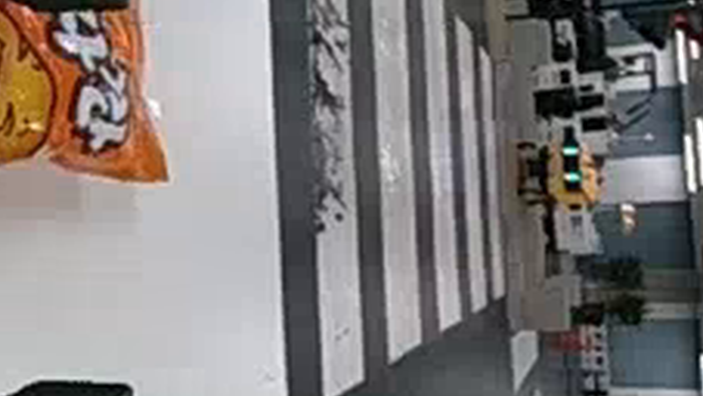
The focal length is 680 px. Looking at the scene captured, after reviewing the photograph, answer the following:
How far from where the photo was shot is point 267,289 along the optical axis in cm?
59.2

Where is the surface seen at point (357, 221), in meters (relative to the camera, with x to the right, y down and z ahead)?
(0.029, 0.098, 2.862)

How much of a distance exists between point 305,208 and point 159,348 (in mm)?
1943

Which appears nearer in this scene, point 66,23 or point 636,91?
point 66,23

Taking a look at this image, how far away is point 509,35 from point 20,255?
259.13 inches

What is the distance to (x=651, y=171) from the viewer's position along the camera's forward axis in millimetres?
10021

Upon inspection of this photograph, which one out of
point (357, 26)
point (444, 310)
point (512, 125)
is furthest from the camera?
point (512, 125)

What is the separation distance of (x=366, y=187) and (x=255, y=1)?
240.3 cm

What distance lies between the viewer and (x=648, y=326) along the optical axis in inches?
410.59

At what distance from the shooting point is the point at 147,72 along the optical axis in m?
0.461

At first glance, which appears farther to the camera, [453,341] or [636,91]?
[636,91]

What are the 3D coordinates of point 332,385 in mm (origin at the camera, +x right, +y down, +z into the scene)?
(-67, 698, 2517)

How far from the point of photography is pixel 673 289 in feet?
33.179

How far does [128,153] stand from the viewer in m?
0.359

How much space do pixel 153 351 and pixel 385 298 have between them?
8.872ft

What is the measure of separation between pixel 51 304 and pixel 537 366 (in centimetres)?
818.4

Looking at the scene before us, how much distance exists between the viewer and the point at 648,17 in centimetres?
594.0

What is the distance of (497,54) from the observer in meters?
6.405

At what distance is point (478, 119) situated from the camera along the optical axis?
544.9 centimetres

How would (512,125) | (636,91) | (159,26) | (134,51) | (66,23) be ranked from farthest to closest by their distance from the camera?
(636,91)
(512,125)
(159,26)
(134,51)
(66,23)

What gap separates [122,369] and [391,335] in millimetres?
2826

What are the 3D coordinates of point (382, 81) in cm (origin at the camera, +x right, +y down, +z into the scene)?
(15.3, -56.6, 327.1)

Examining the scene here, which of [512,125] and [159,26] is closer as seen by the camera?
[159,26]
